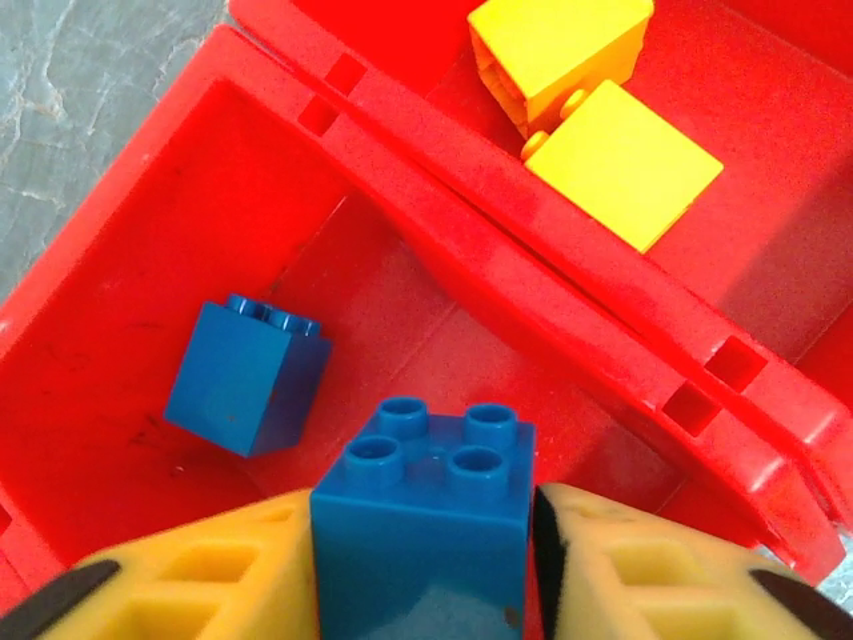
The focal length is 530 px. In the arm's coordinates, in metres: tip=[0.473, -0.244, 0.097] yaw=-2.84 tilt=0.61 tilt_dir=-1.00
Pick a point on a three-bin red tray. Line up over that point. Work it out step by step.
Three-bin red tray: at (533, 294)
Spot straight below the gripper: (426, 515)
Gap right in the image ≈ 0.020 m
Gap up in the image ≈ 0.039 m
Image right, in the arm's axes = (cos(yaw), sin(yaw)) = (cos(-2.84), sin(-2.84)) = (-0.955, -0.297)
Image up, in the arm's axes = (-sin(yaw), cos(yaw)) = (0.297, -0.955)
Move = gap right × image right + gap up × image up = 0.020 × (-0.955, -0.297) + 0.039 × (0.297, -0.955) = (-0.008, -0.043) m
Goal = tip + move = (0.473, -0.244) + (-0.008, -0.043) = (0.465, -0.287) m
Length of the move = √((-0.008)² + (-0.043)²) = 0.044 m
Already lined up (within 0.02 m)? 0.044 ≥ 0.02, so no
